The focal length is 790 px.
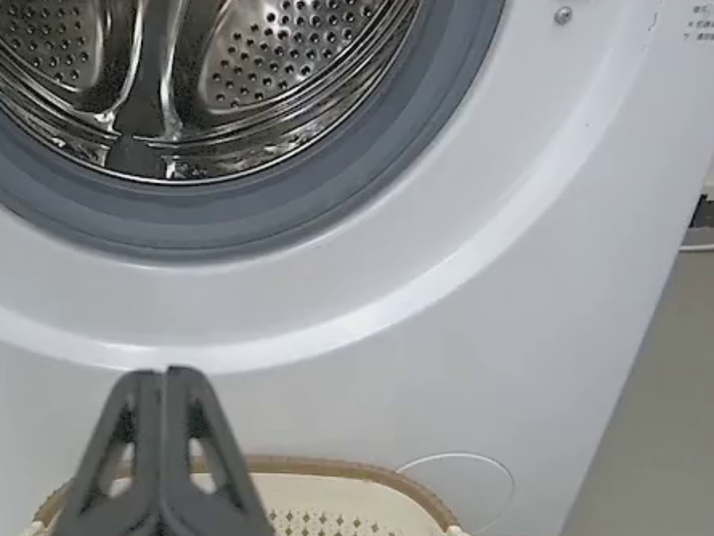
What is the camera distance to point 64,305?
0.50 meters

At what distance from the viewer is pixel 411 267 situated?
528 millimetres

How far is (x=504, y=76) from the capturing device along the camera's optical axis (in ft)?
1.56

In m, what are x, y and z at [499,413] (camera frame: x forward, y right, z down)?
(0.593, 0.099, 0.106)

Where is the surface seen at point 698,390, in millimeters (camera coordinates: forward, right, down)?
(932, 362, 137)

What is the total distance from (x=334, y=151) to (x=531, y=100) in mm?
113

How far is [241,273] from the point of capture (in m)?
0.51

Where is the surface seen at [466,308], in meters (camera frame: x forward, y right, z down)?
(0.534, 0.067, 0.028)

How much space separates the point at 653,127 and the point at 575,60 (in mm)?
58

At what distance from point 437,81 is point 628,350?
23.9cm

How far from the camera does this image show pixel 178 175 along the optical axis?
1.685 ft

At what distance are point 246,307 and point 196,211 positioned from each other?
0.07m

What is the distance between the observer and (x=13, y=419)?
0.52m

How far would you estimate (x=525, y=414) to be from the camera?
0.60m

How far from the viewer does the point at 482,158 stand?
49.8 centimetres

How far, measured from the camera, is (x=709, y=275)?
3.720 ft

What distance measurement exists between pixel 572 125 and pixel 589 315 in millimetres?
132

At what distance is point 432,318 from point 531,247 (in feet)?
0.24
